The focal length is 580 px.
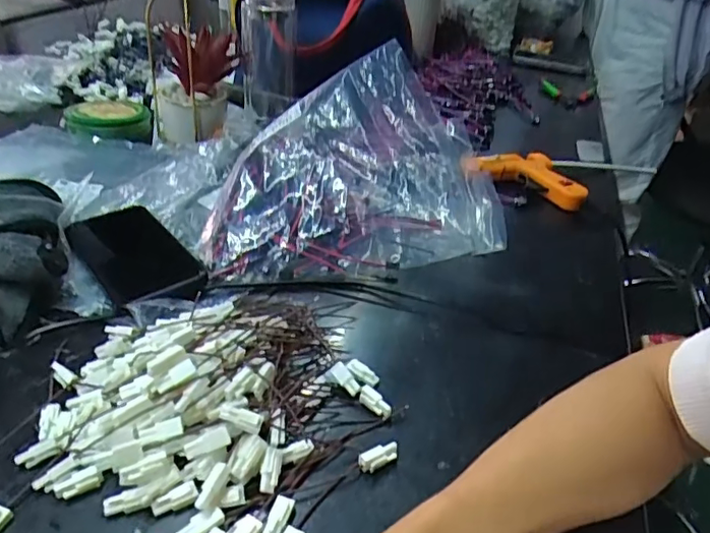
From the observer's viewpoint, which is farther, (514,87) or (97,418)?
(514,87)

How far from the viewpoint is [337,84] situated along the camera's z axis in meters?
0.528

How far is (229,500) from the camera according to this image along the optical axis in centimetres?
32.2

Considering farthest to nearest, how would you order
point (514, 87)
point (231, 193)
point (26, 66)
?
point (514, 87)
point (26, 66)
point (231, 193)

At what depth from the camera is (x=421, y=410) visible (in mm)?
395

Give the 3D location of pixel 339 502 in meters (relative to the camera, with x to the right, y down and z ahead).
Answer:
(-0.009, 0.137, 0.333)

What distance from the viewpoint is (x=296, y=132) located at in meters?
0.557

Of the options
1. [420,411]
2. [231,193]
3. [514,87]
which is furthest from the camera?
[514,87]

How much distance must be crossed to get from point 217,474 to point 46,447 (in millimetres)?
109

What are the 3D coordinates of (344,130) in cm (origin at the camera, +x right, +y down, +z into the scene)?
(-1.0, -12.7, 53.7)

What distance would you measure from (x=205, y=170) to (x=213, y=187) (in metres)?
0.032

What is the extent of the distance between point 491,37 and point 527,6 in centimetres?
10.8

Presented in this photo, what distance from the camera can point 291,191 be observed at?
0.536m

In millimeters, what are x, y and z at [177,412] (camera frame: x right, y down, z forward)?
(-105, 87, 342)

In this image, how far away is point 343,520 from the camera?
32.4 centimetres

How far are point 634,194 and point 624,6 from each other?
1.478 ft

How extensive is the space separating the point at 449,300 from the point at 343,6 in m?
0.522

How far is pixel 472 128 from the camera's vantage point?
2.763 ft

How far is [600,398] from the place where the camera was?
334 mm

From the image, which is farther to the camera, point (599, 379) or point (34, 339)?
point (34, 339)

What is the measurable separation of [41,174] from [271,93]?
30.4 cm

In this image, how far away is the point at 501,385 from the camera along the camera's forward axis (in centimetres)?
42.1

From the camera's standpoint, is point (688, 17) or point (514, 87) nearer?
point (514, 87)
